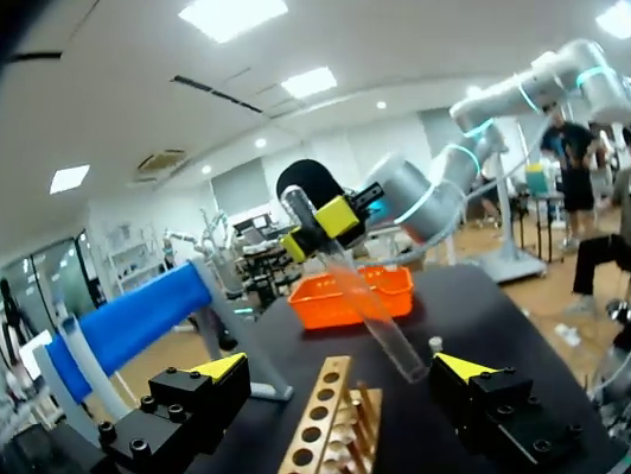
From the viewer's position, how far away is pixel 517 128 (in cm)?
404.2

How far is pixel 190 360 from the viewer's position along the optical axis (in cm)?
214.9

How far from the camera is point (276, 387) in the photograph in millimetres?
362

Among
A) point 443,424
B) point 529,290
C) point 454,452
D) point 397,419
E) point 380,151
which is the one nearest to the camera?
point 454,452

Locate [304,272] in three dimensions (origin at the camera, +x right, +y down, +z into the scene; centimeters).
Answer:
(-18.2, 56.8, 401.1)

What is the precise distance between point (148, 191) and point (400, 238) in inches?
194.20

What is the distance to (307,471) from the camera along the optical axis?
0.15 meters

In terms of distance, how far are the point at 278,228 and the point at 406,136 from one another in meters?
3.44

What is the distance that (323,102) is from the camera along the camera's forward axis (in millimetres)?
3555

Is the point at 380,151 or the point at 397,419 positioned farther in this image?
the point at 380,151

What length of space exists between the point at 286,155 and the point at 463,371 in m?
5.83

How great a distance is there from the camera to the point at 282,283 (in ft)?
8.83

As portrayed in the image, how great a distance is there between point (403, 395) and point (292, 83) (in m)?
3.22

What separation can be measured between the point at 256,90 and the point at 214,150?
5.854 feet

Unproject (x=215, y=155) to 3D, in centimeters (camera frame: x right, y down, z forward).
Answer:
(-188.9, -156.4, 431.2)

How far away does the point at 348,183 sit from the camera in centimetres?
524.6

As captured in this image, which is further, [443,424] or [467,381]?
[443,424]

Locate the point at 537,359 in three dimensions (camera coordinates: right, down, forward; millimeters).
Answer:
(336, 176, 235)

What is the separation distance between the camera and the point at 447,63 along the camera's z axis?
254.7 centimetres

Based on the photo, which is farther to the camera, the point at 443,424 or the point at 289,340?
the point at 289,340

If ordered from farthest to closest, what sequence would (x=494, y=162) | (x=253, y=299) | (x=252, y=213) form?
(x=252, y=213), (x=253, y=299), (x=494, y=162)

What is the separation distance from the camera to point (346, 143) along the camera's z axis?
5.10 m

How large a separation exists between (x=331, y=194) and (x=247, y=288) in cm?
285.1
